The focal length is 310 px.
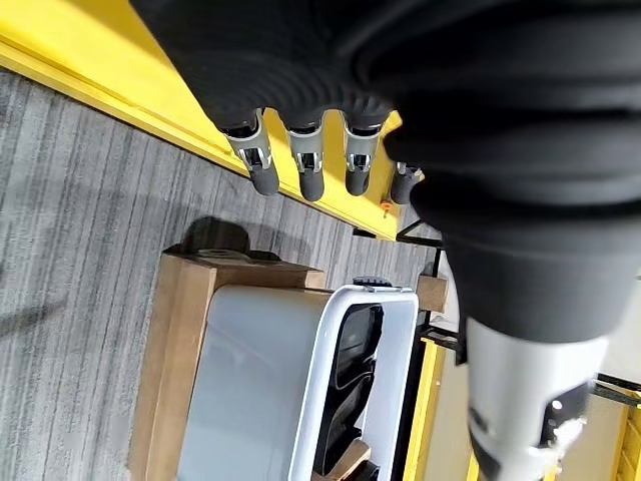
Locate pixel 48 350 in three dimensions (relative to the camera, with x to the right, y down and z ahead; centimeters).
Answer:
(-39.2, 12.9, 44.1)

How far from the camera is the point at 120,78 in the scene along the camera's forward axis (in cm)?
29.6

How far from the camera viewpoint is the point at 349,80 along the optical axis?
0.229 ft

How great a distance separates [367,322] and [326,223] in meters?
0.423

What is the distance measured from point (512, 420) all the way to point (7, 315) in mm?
558

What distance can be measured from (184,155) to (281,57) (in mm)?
536

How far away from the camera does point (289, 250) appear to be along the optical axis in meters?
0.805

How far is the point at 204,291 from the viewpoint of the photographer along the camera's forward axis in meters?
0.487

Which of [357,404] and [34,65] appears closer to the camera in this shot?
[34,65]

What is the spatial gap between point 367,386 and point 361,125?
562mm

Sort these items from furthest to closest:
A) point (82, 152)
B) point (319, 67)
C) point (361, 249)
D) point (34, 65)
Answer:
point (361, 249) → point (82, 152) → point (34, 65) → point (319, 67)

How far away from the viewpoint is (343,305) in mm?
349

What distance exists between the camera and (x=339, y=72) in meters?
0.068

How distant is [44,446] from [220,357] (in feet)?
0.965

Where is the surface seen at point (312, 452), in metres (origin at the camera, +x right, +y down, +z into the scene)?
(-0.015, 0.207, 0.335)

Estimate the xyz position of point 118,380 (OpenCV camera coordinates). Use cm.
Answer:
(-34.8, 20.3, 52.5)

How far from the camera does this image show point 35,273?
41.1cm

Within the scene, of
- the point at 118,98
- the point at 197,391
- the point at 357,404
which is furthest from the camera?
the point at 357,404

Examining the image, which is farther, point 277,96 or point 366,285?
point 366,285

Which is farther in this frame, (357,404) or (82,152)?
(357,404)

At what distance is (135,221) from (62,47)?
0.894 ft

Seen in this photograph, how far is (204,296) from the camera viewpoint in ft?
1.593

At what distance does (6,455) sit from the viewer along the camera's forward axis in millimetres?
423
